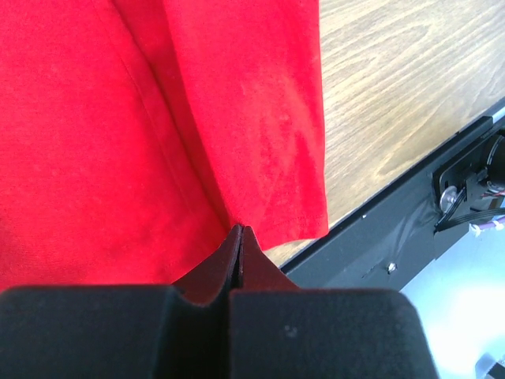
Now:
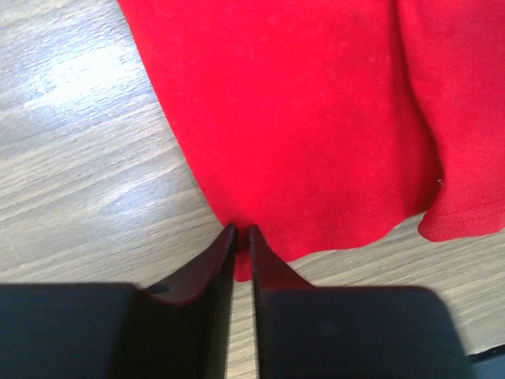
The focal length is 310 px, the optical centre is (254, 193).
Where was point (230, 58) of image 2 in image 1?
out of view
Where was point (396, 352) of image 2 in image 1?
on the gripper
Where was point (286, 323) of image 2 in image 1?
on the gripper
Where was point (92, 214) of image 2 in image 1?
out of view
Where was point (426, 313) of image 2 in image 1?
on the gripper
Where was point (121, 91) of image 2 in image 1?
out of view
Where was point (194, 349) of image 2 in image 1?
on the gripper
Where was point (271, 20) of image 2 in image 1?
out of view
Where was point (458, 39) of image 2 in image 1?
out of view
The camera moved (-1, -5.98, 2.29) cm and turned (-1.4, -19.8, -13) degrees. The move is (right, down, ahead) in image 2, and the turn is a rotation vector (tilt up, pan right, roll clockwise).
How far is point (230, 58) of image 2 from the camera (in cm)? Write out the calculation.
Same point in image 1: out of view, so can't triangulate
Depth ≈ 12.2 cm
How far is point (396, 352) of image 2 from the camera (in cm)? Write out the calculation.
Same point in image 1: it moves with the camera, so can't triangulate
Depth ≈ 2.9 cm
